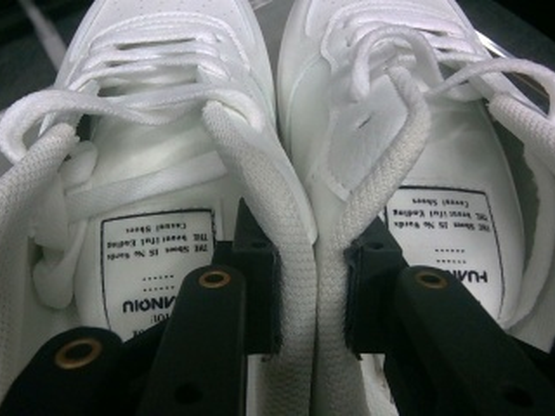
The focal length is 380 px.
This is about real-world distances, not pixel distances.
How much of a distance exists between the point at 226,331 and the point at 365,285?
35 millimetres

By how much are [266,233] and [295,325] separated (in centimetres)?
2.2

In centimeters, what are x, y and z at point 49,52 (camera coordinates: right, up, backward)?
(-83.4, 56.7, -134.0)

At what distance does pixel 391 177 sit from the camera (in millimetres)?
90

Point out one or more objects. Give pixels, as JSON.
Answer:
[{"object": "white smooth leather-look sneakers", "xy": [184, 78]}]

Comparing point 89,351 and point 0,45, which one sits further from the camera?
point 0,45

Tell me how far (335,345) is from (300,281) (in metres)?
0.02

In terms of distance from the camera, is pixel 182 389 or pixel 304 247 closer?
pixel 182 389

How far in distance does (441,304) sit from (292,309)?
0.03m

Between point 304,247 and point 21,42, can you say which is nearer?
point 304,247

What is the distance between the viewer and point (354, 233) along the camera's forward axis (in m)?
0.09

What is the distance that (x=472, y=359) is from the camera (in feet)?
0.18

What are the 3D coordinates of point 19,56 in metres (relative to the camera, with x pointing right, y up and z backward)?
(-0.941, 0.554, -1.334)

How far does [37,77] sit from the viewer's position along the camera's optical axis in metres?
1.29

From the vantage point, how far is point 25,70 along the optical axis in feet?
4.27

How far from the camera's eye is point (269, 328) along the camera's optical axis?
0.08m

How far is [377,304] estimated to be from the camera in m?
0.08

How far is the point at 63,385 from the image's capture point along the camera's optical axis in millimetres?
51
